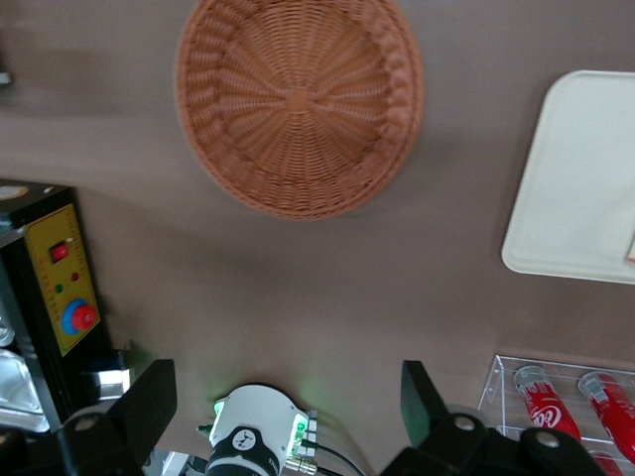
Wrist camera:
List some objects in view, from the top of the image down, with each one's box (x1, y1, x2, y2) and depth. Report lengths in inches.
- round wicker basket: [176, 0, 424, 219]; 19.4 in
- white plastic tray: [502, 71, 635, 284]; 20.0 in
- clear plastic container: [478, 355, 635, 476]; 26.0 in
- red soda can: [514, 366, 581, 440]; 21.5 in
- red soda can: [578, 371, 635, 463]; 21.9 in

